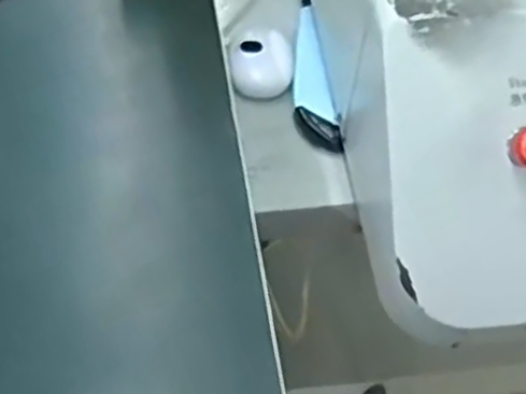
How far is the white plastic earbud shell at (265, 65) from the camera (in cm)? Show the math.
Endpoints: (260, 29), (260, 101)
Physical size ≈ 5.2 cm
Apparent size = 101 − 29 = 72 px
Focal length ≈ 750 px
Distance from the camera = focal length × physical size / apparent size = 750 × 5.2 / 72 = 54.2 cm
